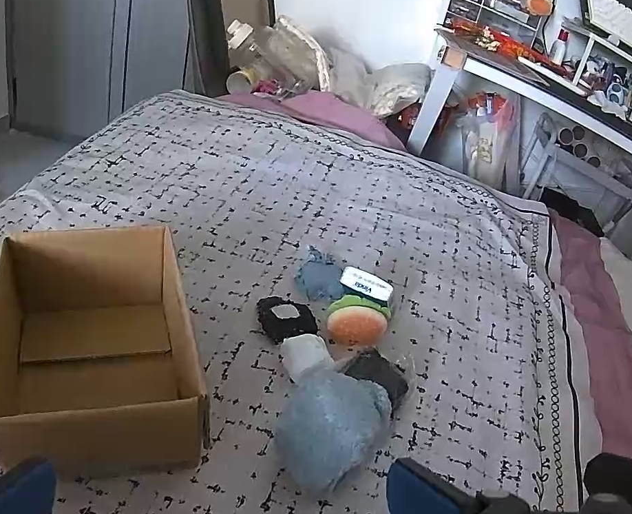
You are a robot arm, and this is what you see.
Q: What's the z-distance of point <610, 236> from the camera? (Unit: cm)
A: Looks like 121.5 centimeters.
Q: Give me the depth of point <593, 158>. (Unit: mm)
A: I'd say 1187 millimeters.
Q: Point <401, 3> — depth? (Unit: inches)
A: Point <401, 3> sits about 48.9 inches away.
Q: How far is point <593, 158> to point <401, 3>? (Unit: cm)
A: That's roughly 62.8 centimeters.
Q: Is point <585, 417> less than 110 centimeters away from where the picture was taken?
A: yes
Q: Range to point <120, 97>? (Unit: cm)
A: Roughly 156.8 centimeters from the viewpoint.
